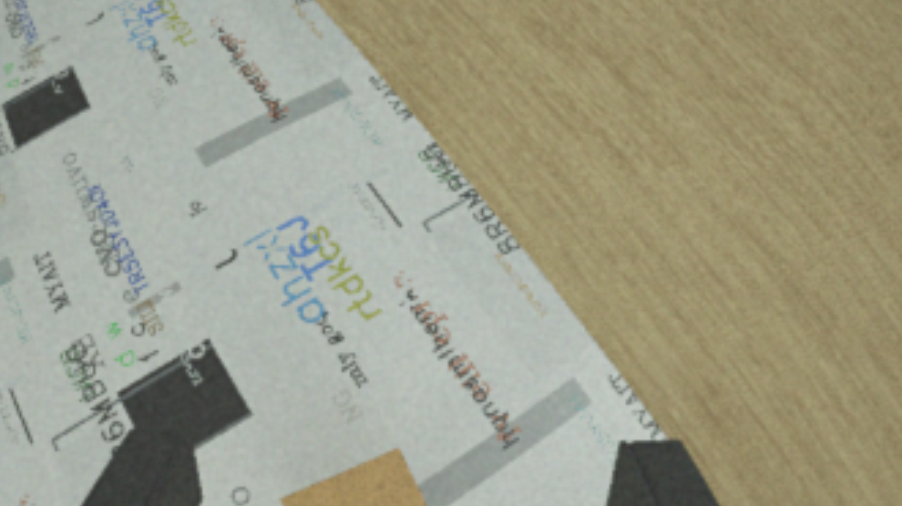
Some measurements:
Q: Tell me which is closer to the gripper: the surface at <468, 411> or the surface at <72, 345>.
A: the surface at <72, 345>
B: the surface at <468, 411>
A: B
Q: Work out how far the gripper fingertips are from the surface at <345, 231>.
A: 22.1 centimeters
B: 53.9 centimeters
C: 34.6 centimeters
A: C
